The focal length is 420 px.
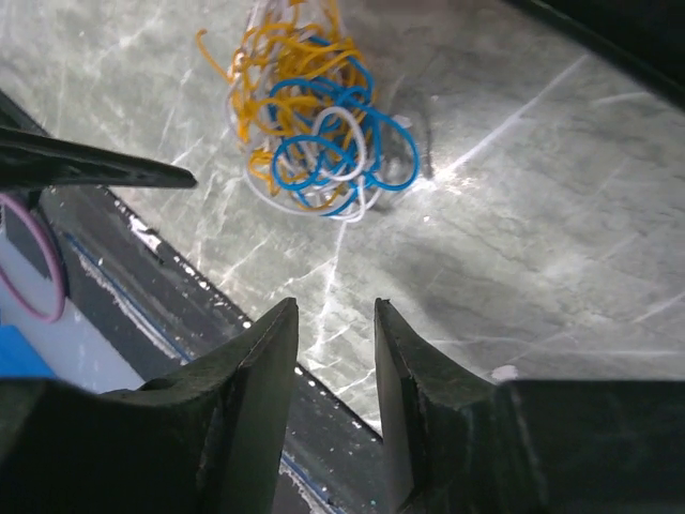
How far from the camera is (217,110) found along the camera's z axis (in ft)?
0.679

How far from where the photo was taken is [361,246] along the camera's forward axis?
184mm

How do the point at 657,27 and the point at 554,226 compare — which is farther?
the point at 554,226

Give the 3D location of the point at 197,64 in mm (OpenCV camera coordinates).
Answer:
(-75, -94, 205)

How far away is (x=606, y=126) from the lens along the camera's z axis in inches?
4.98

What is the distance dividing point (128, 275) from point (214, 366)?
238 mm

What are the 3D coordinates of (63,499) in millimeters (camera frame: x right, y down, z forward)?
(-26, 22, 37)

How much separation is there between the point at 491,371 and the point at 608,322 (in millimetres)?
47

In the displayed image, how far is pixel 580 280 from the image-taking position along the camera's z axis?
5.57 inches

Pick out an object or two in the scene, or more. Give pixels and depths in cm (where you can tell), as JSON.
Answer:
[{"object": "cables", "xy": [316, 119]}, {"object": "dark base rail", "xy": [162, 290], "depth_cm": 27.1}]

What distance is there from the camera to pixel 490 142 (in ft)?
0.476

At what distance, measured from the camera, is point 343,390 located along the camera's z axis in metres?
0.213

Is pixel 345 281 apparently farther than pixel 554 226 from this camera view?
Yes

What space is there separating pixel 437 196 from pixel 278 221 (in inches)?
3.21

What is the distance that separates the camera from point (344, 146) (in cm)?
15.6

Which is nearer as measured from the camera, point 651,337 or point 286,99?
point 651,337

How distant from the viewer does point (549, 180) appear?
0.138m

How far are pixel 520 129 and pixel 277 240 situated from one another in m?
0.121
